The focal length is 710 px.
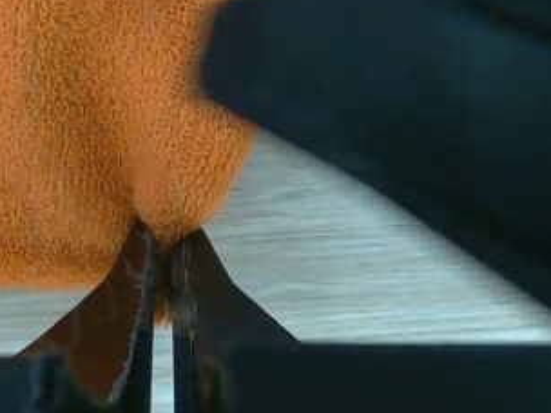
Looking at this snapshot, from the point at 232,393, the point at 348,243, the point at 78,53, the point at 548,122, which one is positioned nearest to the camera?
the point at 232,393

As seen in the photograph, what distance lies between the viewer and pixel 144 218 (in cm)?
14.8

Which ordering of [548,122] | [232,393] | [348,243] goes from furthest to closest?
[348,243]
[548,122]
[232,393]

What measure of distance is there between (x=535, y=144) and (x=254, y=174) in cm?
8.4

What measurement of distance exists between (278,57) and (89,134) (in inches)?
2.45

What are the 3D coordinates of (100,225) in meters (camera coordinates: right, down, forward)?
(-0.037, 0.004, 0.147)

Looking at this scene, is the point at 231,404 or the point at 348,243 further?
the point at 348,243

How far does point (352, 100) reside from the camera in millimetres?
85

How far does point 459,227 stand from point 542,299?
1.1 centimetres

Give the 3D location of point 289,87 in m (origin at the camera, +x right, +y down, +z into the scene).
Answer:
(0.002, -0.015, 0.090)

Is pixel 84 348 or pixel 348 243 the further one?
pixel 348 243

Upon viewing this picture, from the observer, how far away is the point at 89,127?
0.14m

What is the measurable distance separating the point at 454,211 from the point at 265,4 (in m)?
0.04

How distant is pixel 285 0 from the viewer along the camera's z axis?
0.09m

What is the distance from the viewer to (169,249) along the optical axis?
14.5cm

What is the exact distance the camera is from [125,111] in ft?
0.46

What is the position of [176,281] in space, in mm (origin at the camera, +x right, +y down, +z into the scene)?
(-18, 13, 125)

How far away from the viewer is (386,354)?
0.120 feet

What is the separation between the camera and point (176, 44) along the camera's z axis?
0.438 ft

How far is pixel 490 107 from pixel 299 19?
0.085 ft

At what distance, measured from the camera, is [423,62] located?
0.08 m
